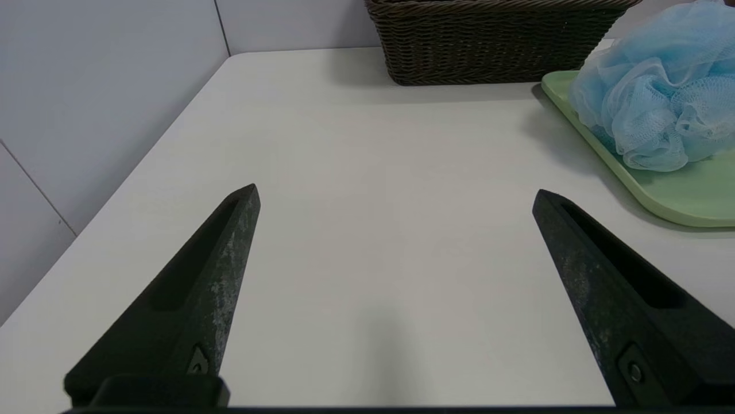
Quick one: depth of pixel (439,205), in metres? 0.284 metres, roughly.
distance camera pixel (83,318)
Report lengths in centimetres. About 21.9 centimetres.
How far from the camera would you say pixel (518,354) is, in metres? The depth is 0.191 metres.
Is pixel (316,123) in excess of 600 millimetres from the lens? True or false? False.
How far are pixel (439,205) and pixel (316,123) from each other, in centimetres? approx 17.9 centimetres
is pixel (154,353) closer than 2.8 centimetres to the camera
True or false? False.
